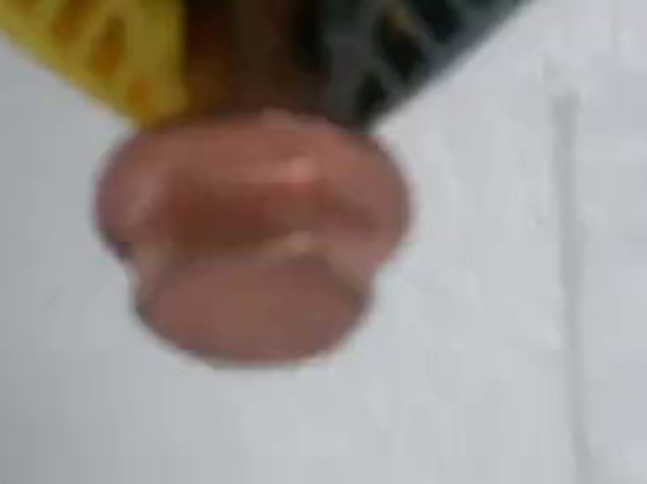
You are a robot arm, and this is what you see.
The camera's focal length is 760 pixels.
The range from the camera to the white foam sheet at (587,479) is 312 mm.
The actual distance between the white foam sheet at (587,479) and the point at (578,462) is close to 7 mm.
From the point at (5,365) to the point at (422,483) it is 171 mm.
The camera sees the point at (392,348) at a depth of 315 mm.
